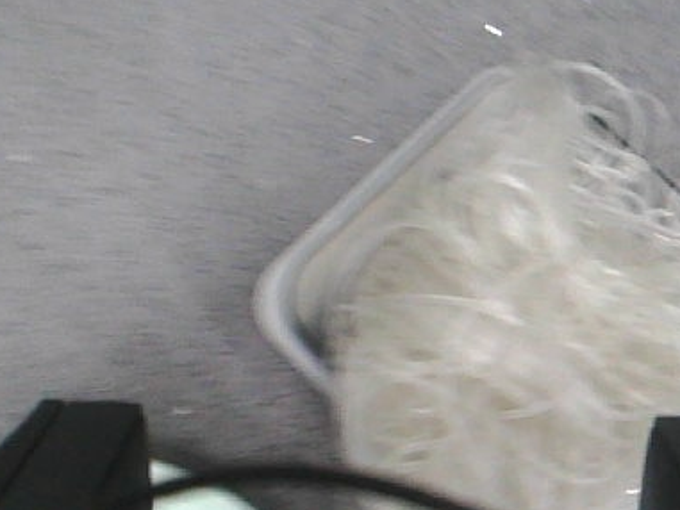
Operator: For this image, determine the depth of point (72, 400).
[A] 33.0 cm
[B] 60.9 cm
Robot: A
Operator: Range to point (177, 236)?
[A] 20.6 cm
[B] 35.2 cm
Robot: B
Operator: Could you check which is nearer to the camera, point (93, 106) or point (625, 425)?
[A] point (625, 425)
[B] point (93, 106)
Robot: A
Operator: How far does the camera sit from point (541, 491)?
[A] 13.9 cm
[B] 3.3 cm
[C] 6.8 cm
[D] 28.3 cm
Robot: D
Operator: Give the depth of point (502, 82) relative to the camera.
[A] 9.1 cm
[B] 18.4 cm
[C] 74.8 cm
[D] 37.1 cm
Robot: D
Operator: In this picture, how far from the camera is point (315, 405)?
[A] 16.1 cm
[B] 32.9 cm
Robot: B
